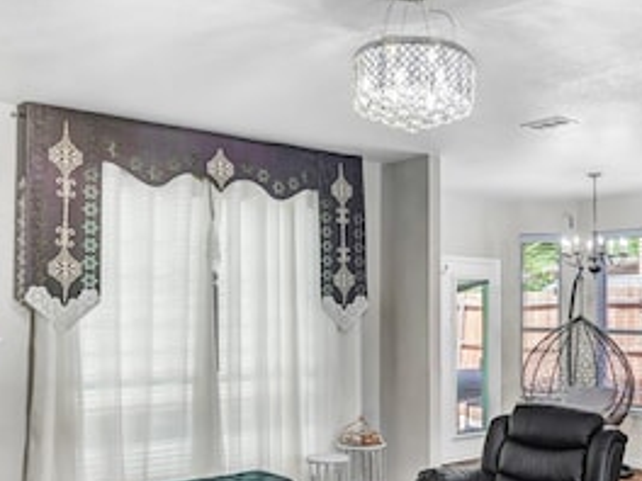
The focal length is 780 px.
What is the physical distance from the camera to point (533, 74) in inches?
145

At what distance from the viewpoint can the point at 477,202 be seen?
749cm

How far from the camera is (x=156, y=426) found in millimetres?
4756

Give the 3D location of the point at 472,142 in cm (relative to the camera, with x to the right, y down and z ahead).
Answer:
(101, -63, 514)

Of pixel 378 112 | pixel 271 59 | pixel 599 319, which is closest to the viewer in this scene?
pixel 378 112

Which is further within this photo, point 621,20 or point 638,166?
point 638,166

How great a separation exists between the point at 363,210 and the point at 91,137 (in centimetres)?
203

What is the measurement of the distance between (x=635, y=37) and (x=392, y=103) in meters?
1.19

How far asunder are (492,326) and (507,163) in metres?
2.24

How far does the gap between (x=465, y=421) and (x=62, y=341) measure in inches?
169

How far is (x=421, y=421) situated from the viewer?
541cm

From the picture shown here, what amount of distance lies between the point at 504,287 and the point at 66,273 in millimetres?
4563

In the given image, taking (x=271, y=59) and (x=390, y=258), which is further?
(x=390, y=258)

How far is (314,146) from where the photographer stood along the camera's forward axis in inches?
214

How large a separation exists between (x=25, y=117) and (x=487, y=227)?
14.9ft

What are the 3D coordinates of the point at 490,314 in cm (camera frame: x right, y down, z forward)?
(167, 74, 753)

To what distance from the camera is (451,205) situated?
726 cm

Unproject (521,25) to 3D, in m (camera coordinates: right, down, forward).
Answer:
(0.79, -0.83, 3.08)

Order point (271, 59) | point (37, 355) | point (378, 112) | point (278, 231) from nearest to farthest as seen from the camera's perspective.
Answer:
point (378, 112), point (271, 59), point (37, 355), point (278, 231)

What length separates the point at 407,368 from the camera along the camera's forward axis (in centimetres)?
558

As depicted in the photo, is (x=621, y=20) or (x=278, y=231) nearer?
(x=621, y=20)

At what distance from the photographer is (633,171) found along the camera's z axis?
6067mm

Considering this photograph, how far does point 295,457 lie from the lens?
527cm
